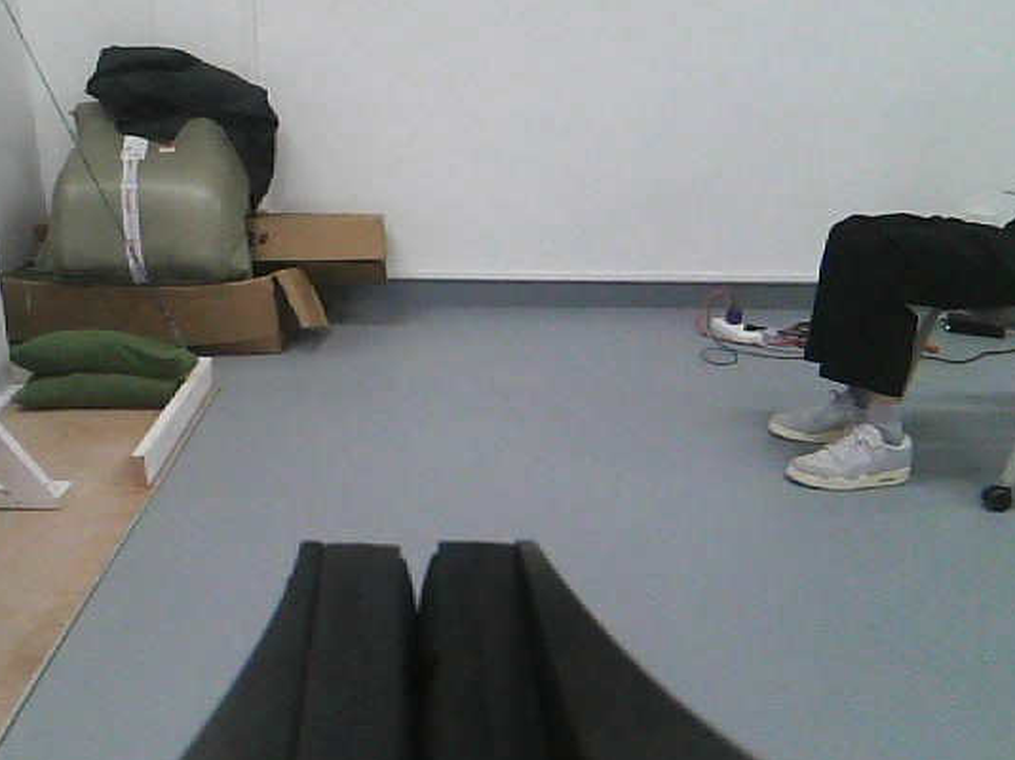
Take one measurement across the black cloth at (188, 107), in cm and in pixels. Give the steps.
Physical size: about 61.8 cm
Opposite edges: (99, 55), (274, 158)
Size in pixels = sqrt((274 - 99)^2 + (158 - 55)^2) = 203 px
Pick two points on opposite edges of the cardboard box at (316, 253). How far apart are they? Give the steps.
Physical size: about 22.6 cm
Opposite edges: (316, 215), (316, 284)
Size in pixels = 284 - 215 = 69 px
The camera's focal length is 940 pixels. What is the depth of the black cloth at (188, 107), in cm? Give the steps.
Distance from the camera = focal length * physical size / size in pixels = 940 * 61.8 / 203 = 286.2 cm
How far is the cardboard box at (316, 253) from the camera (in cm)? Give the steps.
Distance from the camera = focal length * physical size / size in pixels = 940 * 22.6 / 69 = 307.9 cm
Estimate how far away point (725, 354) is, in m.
2.95
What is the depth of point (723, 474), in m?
2.17
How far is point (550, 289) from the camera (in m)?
3.40
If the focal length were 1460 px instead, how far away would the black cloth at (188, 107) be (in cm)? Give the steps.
Distance from the camera = focal length * physical size / size in pixels = 1460 * 61.8 / 203 = 444.5 cm
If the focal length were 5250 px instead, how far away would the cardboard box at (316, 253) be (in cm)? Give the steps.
Distance from the camera = focal length * physical size / size in pixels = 5250 * 22.6 / 69 = 1719.6 cm
